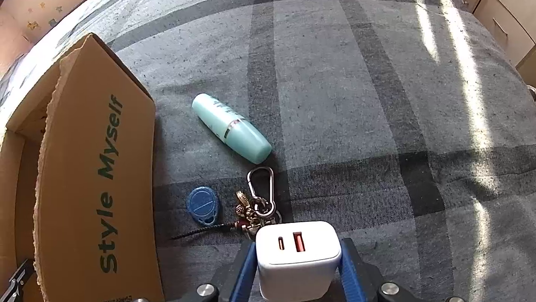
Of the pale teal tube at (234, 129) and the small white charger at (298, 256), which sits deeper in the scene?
The pale teal tube.
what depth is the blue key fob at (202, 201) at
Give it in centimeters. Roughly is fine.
17 centimeters from the camera.
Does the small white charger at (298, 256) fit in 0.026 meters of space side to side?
No.
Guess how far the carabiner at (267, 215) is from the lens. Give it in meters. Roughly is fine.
It's roughly 0.16 meters from the lens.
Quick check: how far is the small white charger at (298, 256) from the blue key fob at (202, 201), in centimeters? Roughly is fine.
About 10 centimeters, straight-line.
